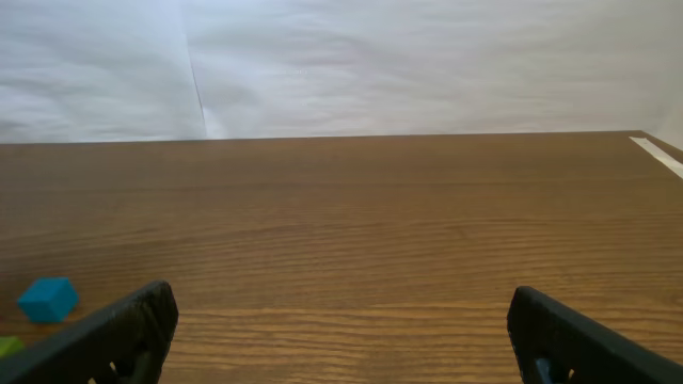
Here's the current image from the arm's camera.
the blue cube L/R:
left
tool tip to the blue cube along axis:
13.7cm
